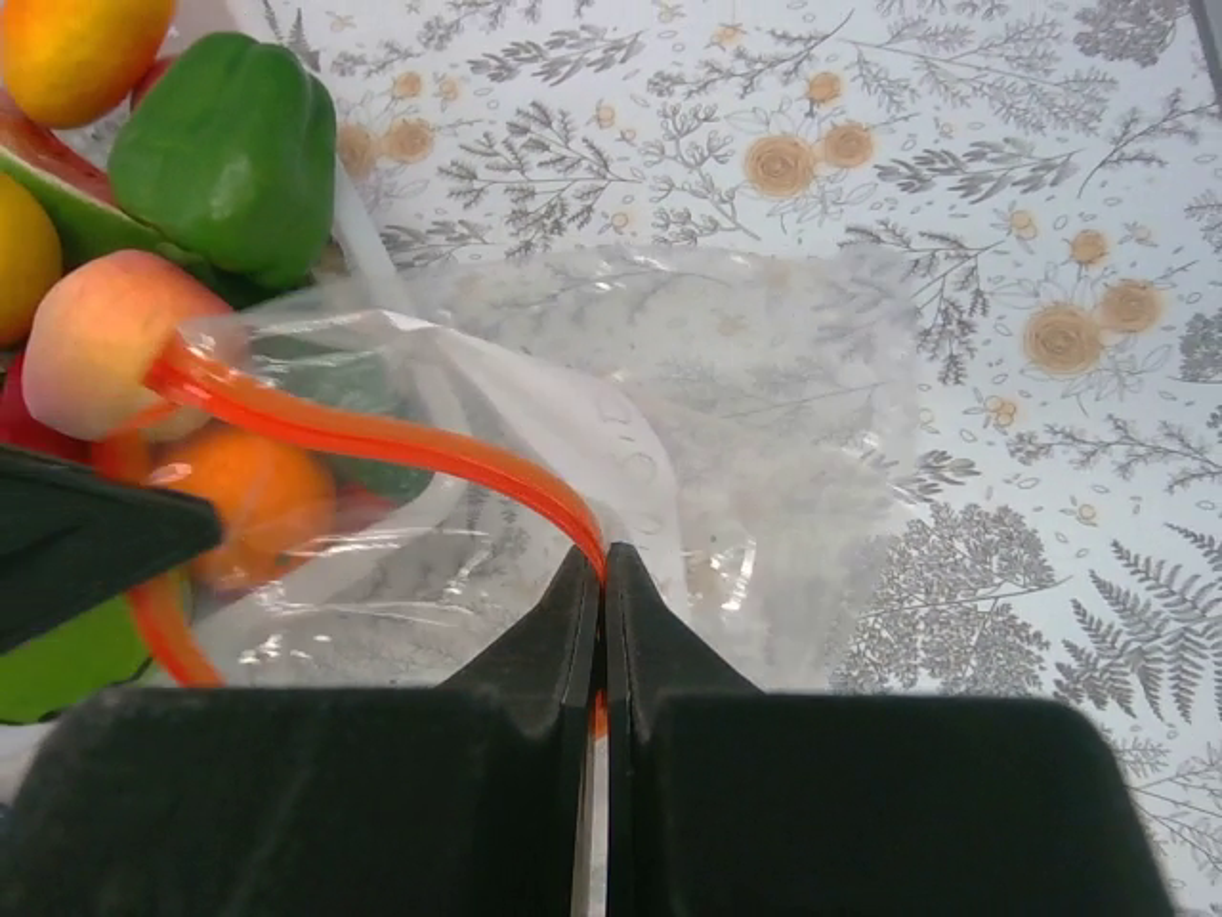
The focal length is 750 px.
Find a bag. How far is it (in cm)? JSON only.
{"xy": [764, 440], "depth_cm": 40.5}
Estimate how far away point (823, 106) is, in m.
0.433
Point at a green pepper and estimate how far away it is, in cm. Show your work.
Pixel: (230, 153)
Endpoints: (185, 249), (301, 61)
Apparent size = √((301 - 185)² + (249 - 61)²) = 221 px
Physical size ≈ 8.7 cm
Depth = focal length × physical size / apparent size = 750 × 8.7 / 221 = 29.5 cm
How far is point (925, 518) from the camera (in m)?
0.391
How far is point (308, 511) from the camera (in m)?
0.316
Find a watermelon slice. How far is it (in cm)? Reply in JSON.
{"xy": [58, 180], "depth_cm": 32.8}
